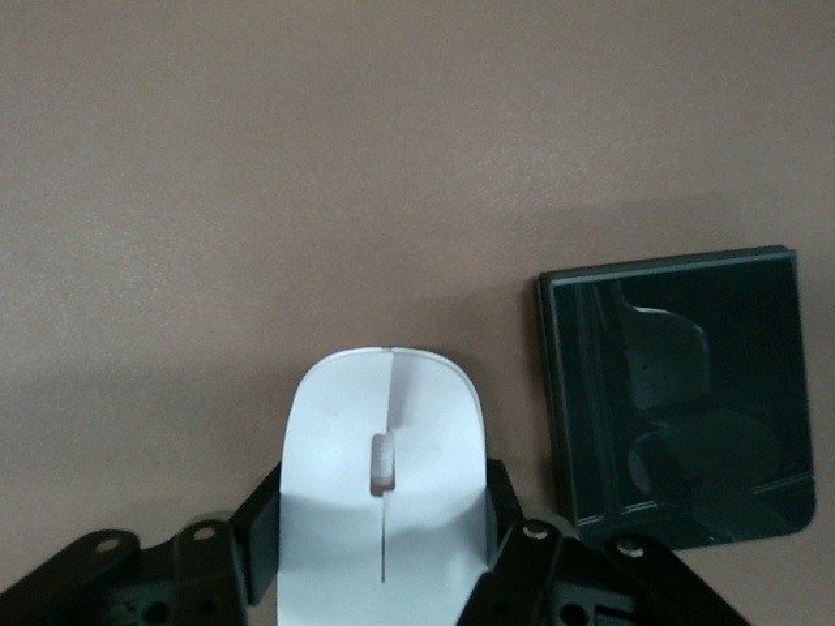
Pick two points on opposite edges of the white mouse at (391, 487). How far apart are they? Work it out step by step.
True size: about 5.4 cm
Endpoints: (281, 487), (484, 487)
Size in the image = 484 - 281 = 203 px
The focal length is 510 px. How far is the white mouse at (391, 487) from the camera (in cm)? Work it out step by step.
Depth = focal length * true size / size in the image = 510 * 5.4 / 203 = 13.6 cm
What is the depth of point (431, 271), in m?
0.150
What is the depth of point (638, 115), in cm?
15.1
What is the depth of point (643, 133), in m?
0.151
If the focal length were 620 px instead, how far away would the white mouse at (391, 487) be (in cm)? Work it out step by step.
Depth = focal length * true size / size in the image = 620 * 5.4 / 203 = 16.5 cm
